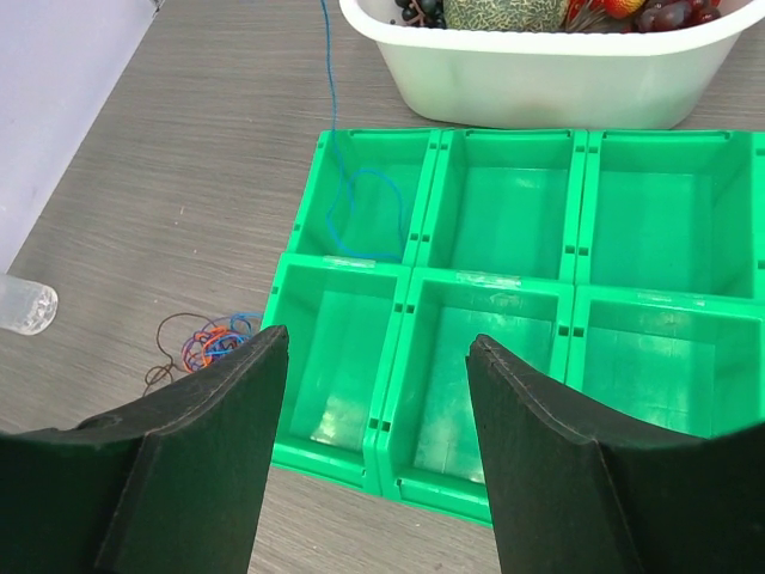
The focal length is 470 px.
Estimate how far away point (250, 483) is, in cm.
11.1
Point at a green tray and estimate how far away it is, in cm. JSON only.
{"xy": [604, 251], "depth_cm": 41.4}
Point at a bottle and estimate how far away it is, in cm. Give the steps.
Pixel: (28, 301)
Edge pixels: (17, 333), (31, 281)
Span in the image = sqrt((31 - 17)^2 + (333 - 281)^2) = 54 px
Physical span: about 6.4 cm
Distance from the camera = focal length * physical span / span in the image = 470 * 6.4 / 54 = 55.7 cm
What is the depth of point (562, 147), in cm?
42.7
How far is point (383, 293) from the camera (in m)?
0.436
